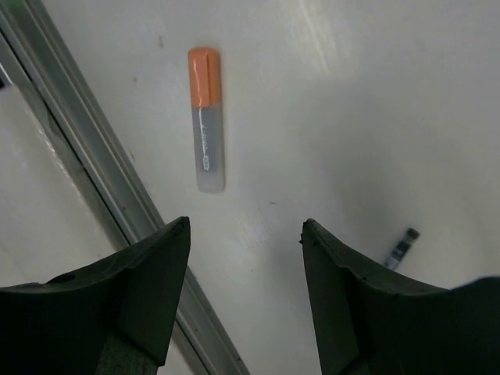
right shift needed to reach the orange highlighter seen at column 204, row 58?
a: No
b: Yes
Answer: a
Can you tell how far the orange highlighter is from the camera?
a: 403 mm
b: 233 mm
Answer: b
